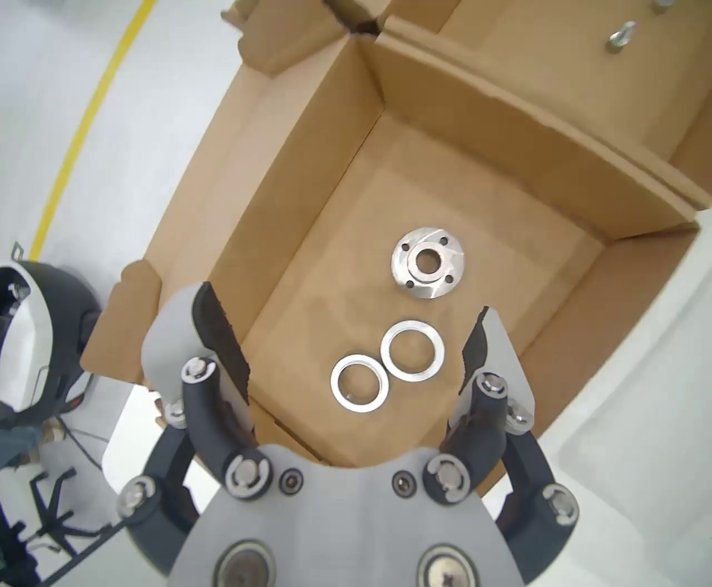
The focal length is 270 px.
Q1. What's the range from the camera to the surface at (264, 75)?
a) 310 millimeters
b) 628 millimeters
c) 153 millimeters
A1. a

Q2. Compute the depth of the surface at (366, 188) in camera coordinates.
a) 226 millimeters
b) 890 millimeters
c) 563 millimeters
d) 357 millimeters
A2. a

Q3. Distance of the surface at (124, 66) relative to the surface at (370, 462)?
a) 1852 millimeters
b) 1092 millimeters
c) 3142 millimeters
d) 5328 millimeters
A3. a

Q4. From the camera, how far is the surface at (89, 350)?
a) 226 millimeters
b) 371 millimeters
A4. a

